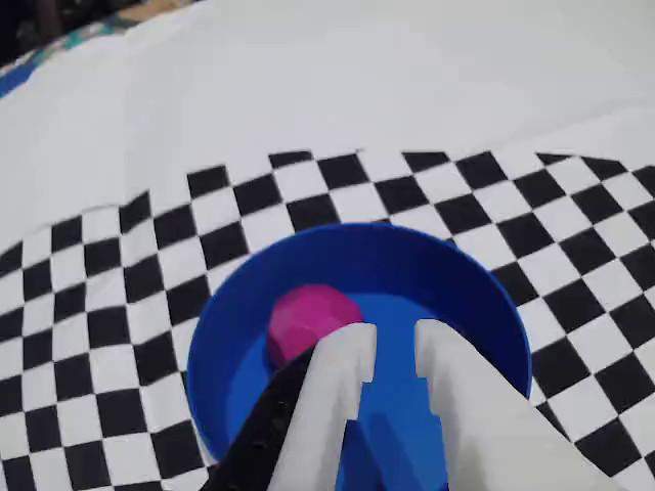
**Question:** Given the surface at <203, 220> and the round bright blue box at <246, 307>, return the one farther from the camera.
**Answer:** That would be the surface at <203, 220>.

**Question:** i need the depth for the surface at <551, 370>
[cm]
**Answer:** 18.8 centimetres or so.

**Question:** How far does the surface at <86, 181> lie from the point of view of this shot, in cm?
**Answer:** Looks like 26.7 centimetres.

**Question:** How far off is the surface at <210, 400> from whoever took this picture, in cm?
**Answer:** I'd estimate 16.7 centimetres.

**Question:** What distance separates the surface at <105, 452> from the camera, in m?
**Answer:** The surface at <105, 452> sits about 0.175 metres away.

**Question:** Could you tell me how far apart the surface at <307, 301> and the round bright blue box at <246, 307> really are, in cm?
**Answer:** The distance is about 2.6 centimetres.

